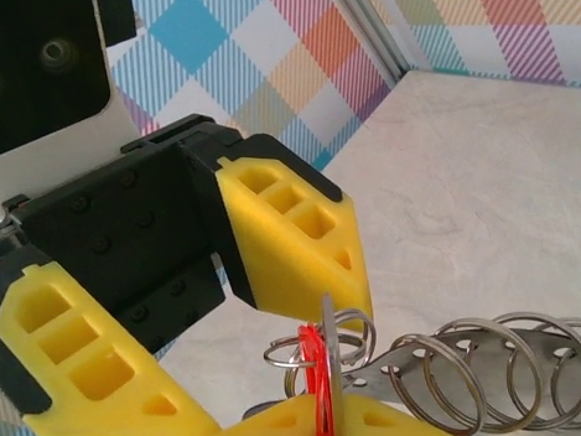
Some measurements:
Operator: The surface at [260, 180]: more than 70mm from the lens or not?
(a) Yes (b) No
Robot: a
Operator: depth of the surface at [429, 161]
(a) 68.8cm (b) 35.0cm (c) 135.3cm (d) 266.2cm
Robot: a
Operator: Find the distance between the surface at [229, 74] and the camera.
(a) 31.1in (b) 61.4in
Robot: a
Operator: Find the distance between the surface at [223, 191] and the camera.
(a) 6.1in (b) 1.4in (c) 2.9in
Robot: a
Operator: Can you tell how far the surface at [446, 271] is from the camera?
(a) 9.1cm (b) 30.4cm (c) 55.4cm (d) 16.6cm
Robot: c
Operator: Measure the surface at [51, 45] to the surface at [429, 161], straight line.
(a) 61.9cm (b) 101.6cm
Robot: a
